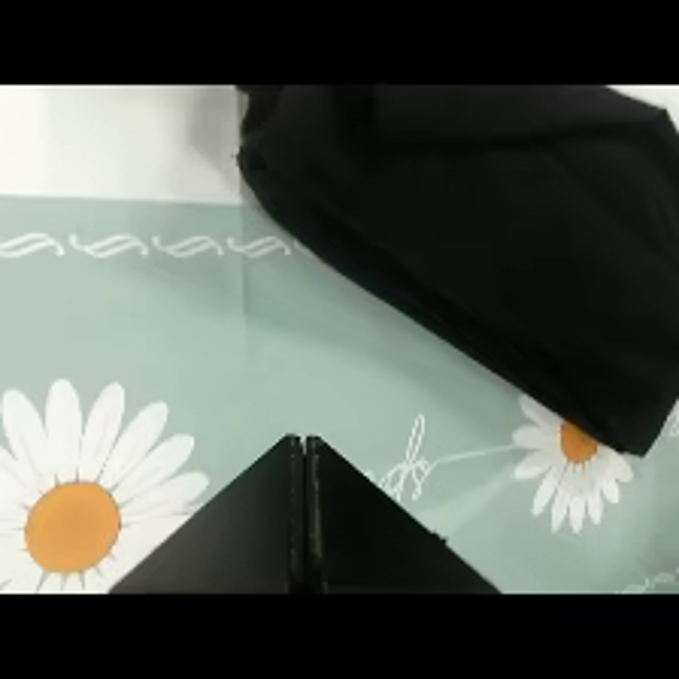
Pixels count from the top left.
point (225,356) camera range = 33.6cm
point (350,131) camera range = 35.9cm
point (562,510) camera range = 46.4cm
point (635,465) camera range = 50.4cm
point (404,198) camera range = 38.0cm
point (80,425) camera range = 30.2cm
